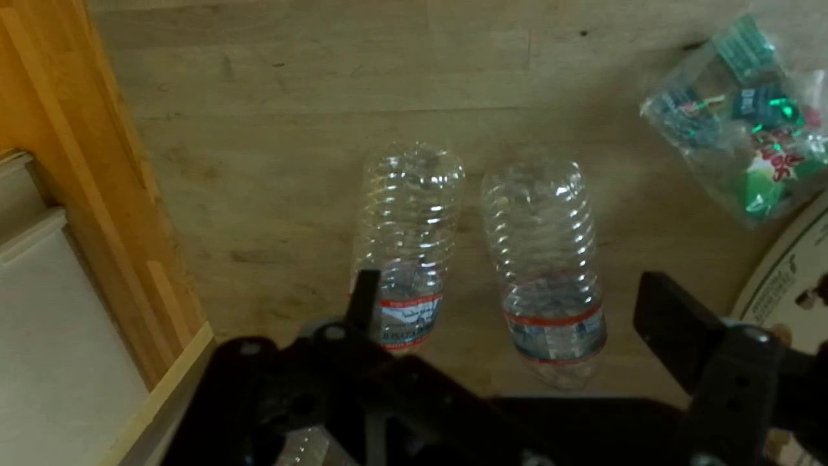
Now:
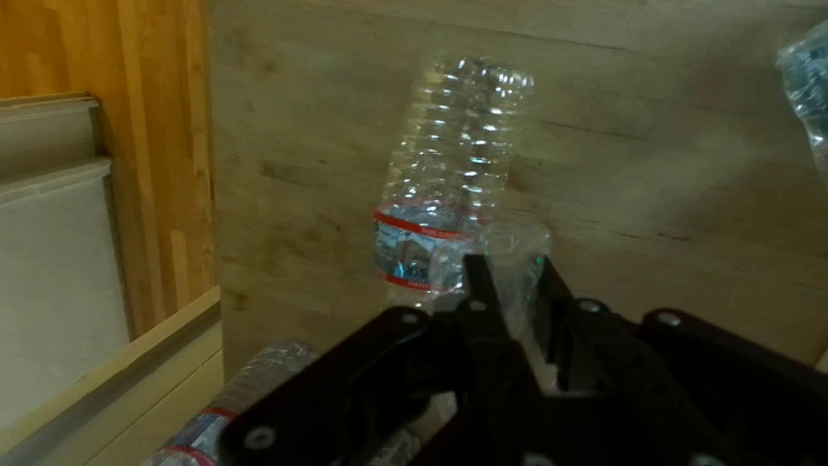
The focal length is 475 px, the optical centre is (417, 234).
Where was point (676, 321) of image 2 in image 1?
on the gripper
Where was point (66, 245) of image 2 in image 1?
[48, 304]
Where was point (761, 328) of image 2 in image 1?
hidden
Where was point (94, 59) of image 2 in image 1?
[11, 113]
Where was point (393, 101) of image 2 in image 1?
[332, 181]
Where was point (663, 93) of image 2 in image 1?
[560, 137]
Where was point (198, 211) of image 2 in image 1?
[168, 238]
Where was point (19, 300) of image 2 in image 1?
[20, 369]
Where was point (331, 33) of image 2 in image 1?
[260, 137]
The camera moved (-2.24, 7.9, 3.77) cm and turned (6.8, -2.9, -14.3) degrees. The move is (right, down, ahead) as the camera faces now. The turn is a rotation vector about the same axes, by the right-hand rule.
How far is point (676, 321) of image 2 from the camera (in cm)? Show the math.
Match in image 1: it moves with the camera, so can't triangulate
Estimated depth ≈ 11.9 cm
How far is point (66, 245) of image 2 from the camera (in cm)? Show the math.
Match in image 1: (48, 304)
Lens distortion: small
Without the rotation = (48, 304) rotated by (-6.8, 2.9, 14.3) degrees = (68, 269)
Parallax in y = 269 - 245 = 24 px
Pixels from centre = 269 - 234 = 35 px
Depth = (focal length · move down - pixels from centre · move ahead) / parallax = (475 · 7.9 - 35 · 3.77) / 24 = (3752.5 - 131.95) / 24 = 3620.55 / 24 = 150.9 cm
